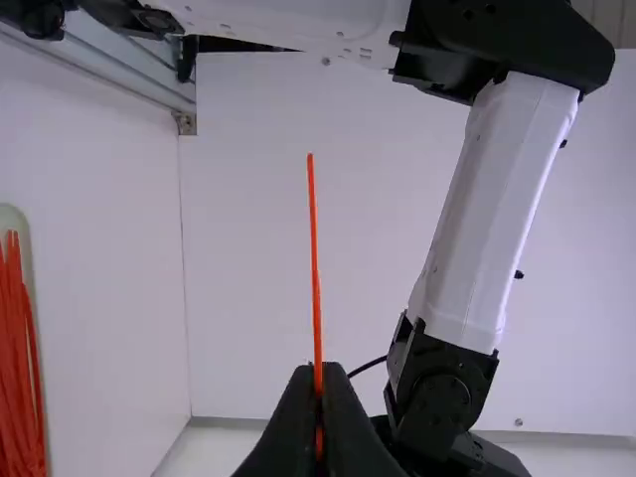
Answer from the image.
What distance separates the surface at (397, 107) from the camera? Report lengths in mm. 751 mm
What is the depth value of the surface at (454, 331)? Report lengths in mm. 250 mm
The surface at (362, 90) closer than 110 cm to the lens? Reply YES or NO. YES
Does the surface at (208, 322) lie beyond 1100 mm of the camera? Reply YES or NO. NO
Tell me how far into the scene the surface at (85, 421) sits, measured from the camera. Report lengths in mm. 512 mm
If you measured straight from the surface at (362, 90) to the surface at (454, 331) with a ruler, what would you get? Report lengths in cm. 61.0 cm
